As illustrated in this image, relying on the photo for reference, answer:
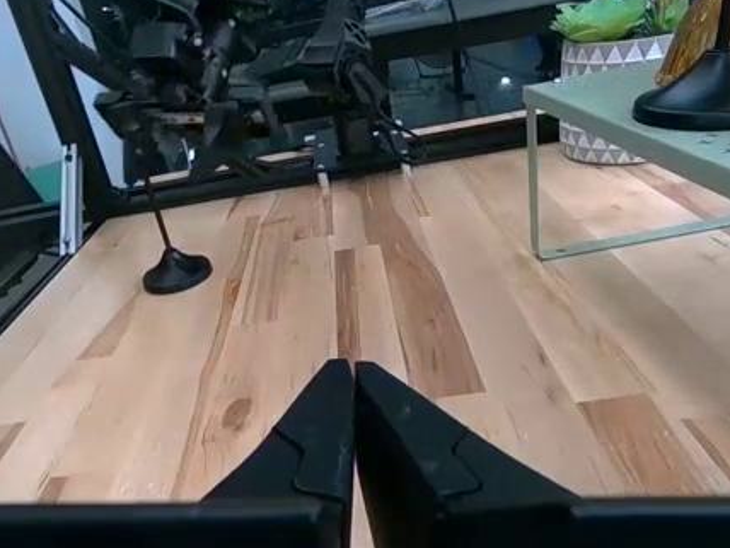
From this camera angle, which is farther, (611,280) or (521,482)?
(611,280)

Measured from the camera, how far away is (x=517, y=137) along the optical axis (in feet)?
2.48

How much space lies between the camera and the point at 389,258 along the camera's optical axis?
1.706 feet

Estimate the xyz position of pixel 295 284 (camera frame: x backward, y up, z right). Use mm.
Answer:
(-500, -9, -64)

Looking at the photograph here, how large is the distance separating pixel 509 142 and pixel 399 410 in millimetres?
726

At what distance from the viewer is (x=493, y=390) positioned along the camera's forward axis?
342mm

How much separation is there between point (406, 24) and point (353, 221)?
1.906 feet

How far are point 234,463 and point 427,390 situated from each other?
0.411ft

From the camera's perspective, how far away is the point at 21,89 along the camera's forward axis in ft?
11.10

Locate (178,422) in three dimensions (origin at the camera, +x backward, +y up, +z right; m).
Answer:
(-0.350, -0.097, -0.123)

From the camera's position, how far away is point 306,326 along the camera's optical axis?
43.3cm

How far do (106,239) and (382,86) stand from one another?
0.41 m

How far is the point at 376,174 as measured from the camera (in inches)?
29.36

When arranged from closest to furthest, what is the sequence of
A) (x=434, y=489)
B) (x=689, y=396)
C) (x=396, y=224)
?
(x=434, y=489)
(x=689, y=396)
(x=396, y=224)

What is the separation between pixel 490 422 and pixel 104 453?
9.31 inches

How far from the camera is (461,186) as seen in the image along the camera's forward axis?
2.150 ft

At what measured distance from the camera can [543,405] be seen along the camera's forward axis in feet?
1.07

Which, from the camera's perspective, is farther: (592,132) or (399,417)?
(592,132)

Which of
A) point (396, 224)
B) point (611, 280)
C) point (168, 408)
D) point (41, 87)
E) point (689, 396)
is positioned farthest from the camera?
point (41, 87)

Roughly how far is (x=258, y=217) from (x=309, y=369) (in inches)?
12.78

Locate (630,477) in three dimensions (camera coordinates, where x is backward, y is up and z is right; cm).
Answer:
(-27.6, -9.8, 12.6)

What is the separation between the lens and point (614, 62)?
0.59 metres

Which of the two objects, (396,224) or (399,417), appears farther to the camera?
(396,224)
